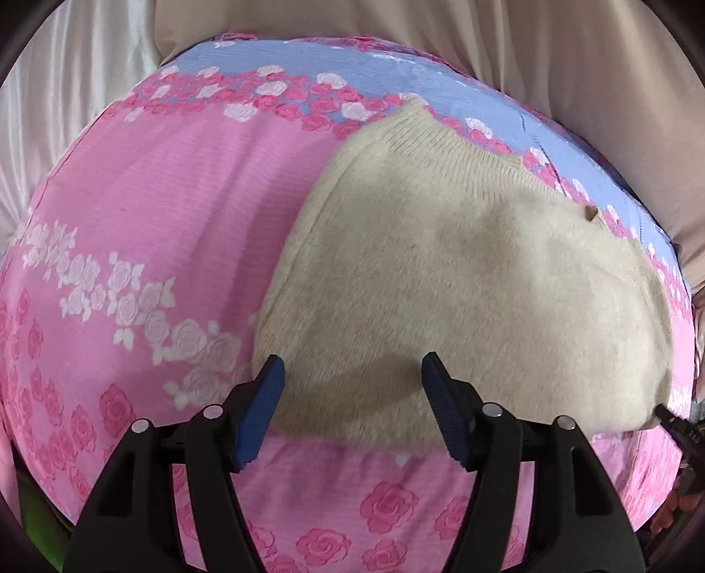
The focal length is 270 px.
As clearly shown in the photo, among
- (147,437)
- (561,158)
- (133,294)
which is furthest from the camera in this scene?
(561,158)

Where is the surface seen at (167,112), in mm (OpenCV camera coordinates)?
(-220, -209, 218)

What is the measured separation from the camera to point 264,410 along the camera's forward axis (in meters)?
0.090

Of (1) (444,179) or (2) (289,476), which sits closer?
(2) (289,476)

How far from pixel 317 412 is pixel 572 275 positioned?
206 mm

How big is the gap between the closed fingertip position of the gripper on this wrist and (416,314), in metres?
0.040

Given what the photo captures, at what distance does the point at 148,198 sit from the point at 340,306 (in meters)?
0.193

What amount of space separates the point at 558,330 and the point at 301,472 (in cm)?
18.3

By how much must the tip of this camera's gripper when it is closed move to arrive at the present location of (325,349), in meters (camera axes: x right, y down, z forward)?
(-0.012, -0.004, 0.000)

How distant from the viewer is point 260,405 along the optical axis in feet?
0.288

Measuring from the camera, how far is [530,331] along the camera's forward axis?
0.136m

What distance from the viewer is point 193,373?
140 mm

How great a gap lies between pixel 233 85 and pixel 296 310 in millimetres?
307

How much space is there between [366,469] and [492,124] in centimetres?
40.5

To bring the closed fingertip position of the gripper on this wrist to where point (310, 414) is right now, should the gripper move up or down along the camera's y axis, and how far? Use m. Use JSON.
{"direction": "down", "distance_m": 0.030}

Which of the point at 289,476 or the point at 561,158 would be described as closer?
the point at 289,476

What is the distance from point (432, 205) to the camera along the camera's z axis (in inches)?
6.39

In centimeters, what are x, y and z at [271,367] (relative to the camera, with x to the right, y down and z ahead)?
(-3.3, 3.3, 10.6)

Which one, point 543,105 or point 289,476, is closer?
point 289,476

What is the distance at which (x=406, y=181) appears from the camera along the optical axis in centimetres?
16.6

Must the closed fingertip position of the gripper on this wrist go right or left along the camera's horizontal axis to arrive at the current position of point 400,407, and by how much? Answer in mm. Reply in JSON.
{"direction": "right", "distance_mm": 25}

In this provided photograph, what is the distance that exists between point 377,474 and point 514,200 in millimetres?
218

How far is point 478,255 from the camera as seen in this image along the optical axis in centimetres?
15.2

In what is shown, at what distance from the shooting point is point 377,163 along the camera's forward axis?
0.167m

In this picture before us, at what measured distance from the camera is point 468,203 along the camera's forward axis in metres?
0.169

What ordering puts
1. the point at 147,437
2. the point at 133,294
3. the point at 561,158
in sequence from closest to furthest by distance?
1. the point at 147,437
2. the point at 133,294
3. the point at 561,158

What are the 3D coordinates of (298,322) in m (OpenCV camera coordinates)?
(-0.026, 0.018, 0.134)
